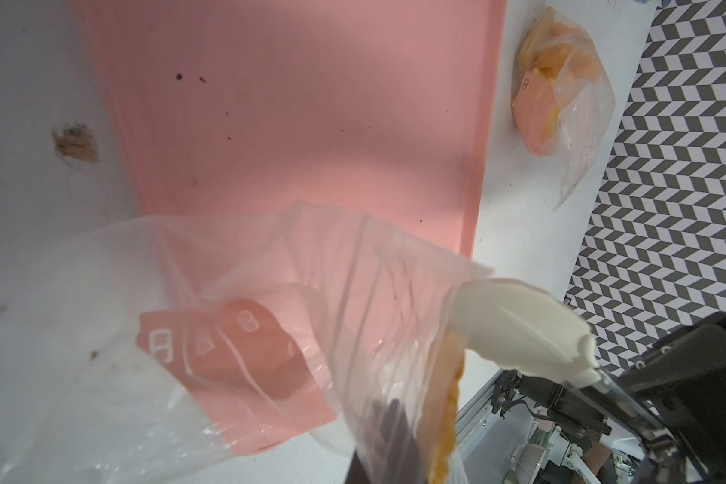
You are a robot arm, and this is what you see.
(1) The pink tray is how far from the camera in metres? Format: JSON
Solution: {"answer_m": 0.144}
(2) Q: distance between the bag located at (563,98) and the pink tray located at (328,99) in metres? Format: JSON
Solution: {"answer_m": 0.190}
(3) Along the viewing direction, how far away is the bag located at (563,98) in metres? Format: JSON
Solution: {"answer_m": 0.222}
(4) Please, the length of the bag located at (563,98) in metres? Format: JSON
Solution: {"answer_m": 0.122}
